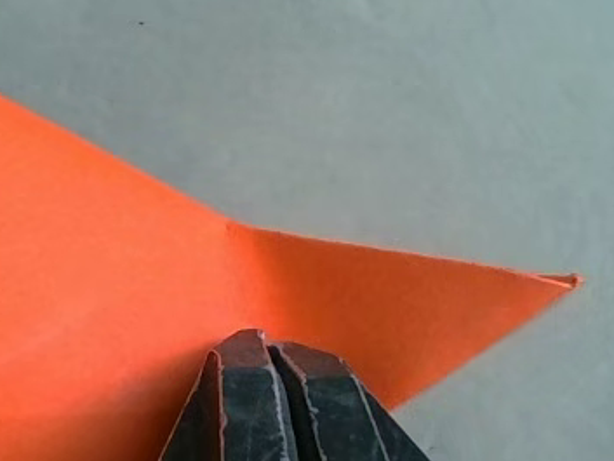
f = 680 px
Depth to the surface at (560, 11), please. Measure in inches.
5.8 inches.
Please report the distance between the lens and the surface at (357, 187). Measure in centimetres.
12.9 centimetres.
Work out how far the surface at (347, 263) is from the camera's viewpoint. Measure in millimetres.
112 millimetres.
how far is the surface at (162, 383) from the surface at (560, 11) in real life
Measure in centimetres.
11.1 centimetres.
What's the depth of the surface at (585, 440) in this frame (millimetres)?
101 millimetres.
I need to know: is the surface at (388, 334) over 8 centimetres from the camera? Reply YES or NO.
YES.
